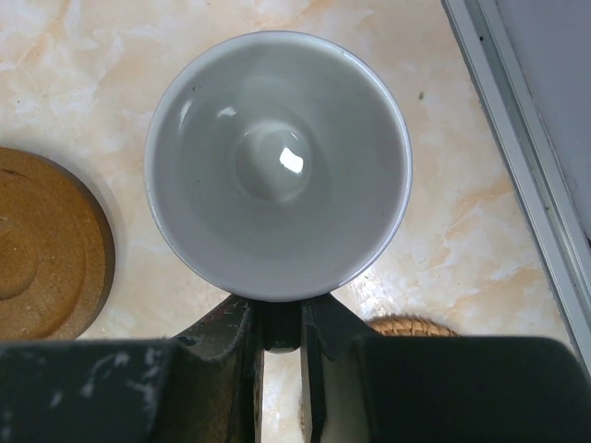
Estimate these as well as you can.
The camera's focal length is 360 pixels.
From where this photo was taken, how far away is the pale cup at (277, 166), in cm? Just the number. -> 13.9
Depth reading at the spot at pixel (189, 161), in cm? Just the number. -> 11.6
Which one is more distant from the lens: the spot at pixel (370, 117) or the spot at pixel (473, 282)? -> spot at pixel (473, 282)
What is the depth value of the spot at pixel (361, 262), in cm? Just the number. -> 10.5
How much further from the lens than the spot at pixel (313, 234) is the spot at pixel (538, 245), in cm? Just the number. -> 8.5
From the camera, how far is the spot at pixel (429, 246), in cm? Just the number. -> 19.2
